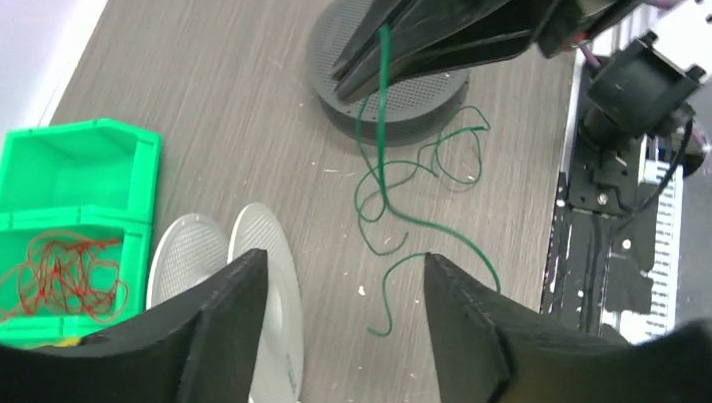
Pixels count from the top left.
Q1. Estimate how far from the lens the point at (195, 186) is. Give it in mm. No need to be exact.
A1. 564 millimeters

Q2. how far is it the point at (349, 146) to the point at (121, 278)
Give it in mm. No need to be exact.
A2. 310 millimeters

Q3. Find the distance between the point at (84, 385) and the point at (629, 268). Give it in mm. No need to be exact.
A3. 524 millimeters

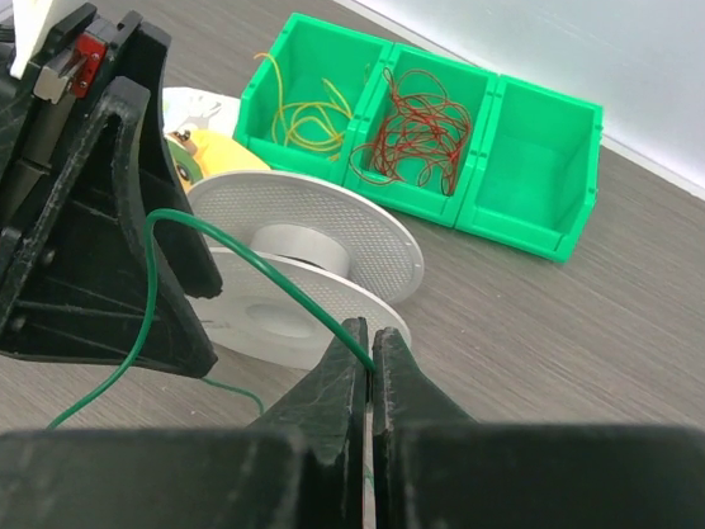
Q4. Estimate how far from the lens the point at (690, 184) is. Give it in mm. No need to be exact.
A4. 651 millimeters

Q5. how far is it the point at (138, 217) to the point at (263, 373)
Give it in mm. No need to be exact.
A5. 343 millimeters

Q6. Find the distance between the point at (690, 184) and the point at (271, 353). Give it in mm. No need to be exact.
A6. 543 millimeters

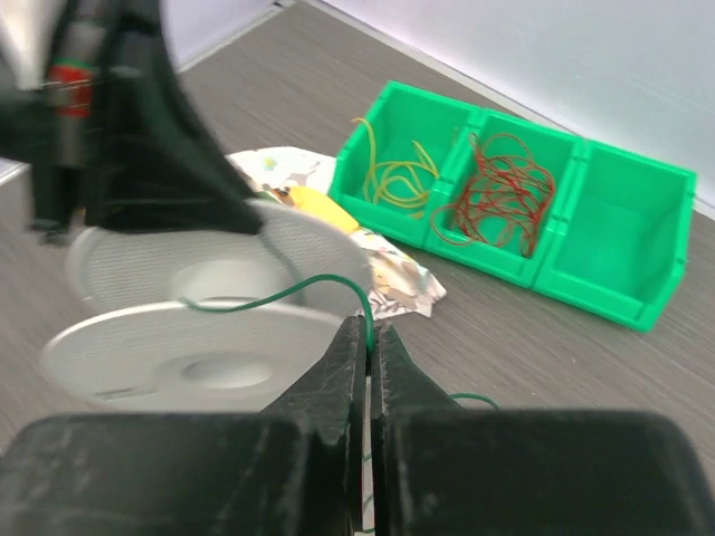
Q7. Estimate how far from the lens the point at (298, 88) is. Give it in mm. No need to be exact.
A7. 712 millimeters

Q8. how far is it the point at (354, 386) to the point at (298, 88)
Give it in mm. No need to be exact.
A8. 687 millimeters

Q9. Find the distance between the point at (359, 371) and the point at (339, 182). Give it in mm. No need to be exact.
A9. 456 millimeters

